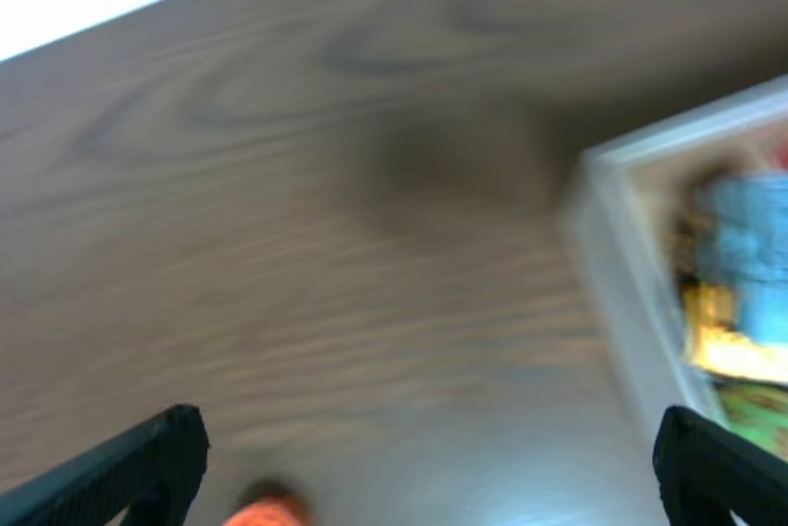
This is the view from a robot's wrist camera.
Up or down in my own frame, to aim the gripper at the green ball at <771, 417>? down
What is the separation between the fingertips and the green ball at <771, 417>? 0.195 m
